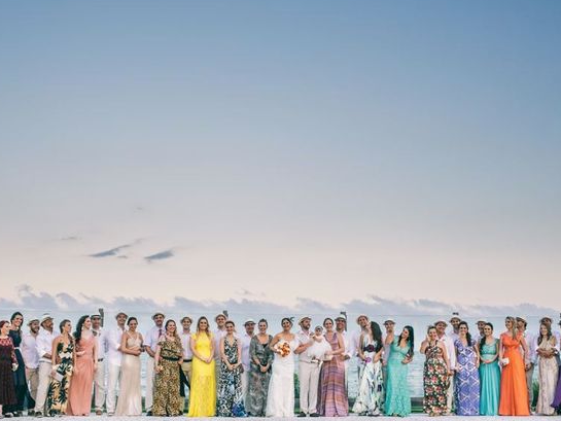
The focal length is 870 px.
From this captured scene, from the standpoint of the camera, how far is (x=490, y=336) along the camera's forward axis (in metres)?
18.8

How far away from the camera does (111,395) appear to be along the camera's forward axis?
1847cm

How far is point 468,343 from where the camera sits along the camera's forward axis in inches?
740

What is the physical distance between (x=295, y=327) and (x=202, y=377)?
7.54 ft

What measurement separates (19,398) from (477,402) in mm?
9518

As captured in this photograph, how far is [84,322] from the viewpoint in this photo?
1820 centimetres

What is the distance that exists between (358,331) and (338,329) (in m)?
0.50

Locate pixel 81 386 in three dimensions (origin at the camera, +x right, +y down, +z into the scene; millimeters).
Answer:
(-4088, 3622, 18011)

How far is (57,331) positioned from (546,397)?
1055 centimetres

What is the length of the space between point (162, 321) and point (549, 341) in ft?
27.2

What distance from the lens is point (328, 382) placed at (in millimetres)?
18408

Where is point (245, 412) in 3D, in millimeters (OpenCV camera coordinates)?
(-735, 4239, 18388)

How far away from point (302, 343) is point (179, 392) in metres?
2.78

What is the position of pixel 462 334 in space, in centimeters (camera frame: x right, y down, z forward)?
(390, 265, 1872)

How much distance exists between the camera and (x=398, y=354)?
60.7 feet

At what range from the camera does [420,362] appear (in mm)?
58408

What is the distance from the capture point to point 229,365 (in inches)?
718

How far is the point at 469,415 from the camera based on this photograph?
18.4 meters
